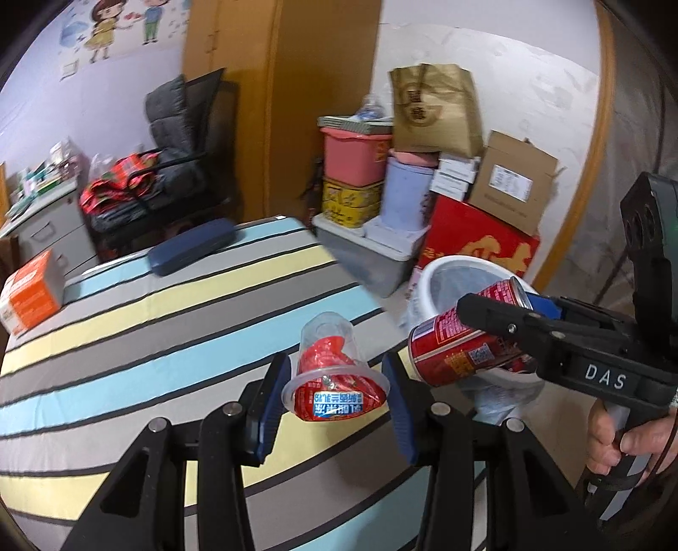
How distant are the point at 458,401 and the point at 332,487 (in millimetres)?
139

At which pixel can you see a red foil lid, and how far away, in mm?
[333, 377], 100 mm

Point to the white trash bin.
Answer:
(441, 276)

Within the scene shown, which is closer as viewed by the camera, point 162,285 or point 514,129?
point 162,285

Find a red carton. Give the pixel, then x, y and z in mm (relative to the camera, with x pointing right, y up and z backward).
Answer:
(475,237), at (476, 186, -783)

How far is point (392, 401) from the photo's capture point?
0.311 feet

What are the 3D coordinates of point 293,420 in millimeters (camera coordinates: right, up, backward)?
(-34, -103, -191)

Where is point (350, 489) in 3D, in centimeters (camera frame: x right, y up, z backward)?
(1.1, -14.4, -15.1)

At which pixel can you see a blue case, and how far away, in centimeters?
[191, 246], 32.0 centimeters

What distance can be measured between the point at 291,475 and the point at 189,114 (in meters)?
0.868

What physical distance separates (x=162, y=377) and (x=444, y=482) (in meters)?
0.244

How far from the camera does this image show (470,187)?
71.6 cm

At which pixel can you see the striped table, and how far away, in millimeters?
(148, 331), 233 millimeters

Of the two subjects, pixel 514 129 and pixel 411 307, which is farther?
pixel 514 129

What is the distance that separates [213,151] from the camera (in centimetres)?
79.6

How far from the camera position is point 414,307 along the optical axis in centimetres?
33.3

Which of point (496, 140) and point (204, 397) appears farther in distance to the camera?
point (496, 140)

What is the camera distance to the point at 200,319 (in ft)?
0.845

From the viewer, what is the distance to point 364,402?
0.101m

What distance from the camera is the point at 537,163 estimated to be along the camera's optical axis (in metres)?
0.513

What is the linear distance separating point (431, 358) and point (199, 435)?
14.8 centimetres

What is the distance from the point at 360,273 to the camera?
106.0 cm

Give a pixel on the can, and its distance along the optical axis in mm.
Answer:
(458, 343), 151 mm
